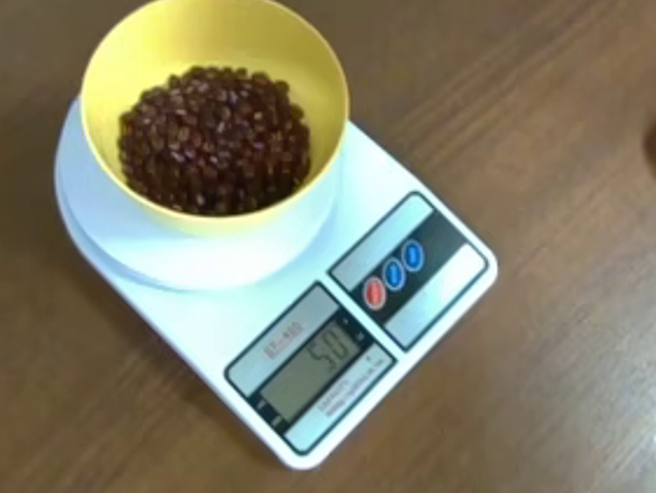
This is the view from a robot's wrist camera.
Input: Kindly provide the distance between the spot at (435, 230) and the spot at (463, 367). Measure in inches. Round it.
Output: 3 in.
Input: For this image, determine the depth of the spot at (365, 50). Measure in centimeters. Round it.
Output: 47 cm.
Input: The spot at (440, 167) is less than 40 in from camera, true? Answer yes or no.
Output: Yes.
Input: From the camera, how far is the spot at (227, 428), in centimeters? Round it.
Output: 37 cm.
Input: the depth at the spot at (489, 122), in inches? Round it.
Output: 18 in.
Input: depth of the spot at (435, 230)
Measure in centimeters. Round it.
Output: 40 cm.
